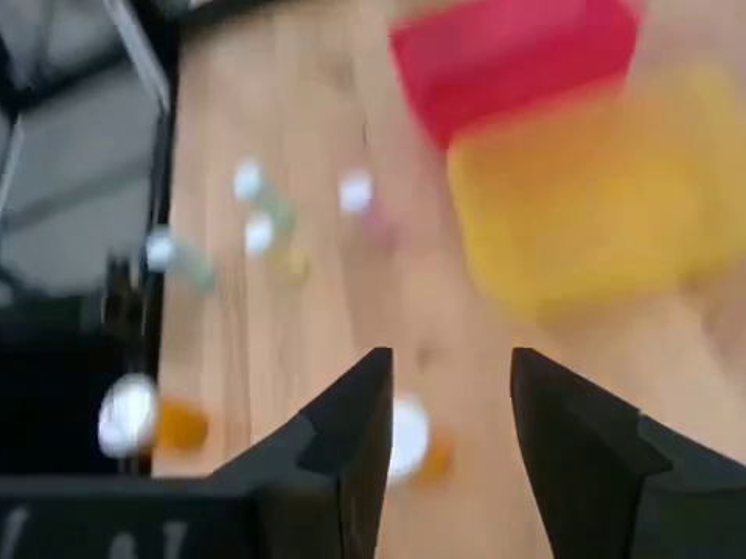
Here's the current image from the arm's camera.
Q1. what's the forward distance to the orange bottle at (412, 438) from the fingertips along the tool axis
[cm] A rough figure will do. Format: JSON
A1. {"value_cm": 13}

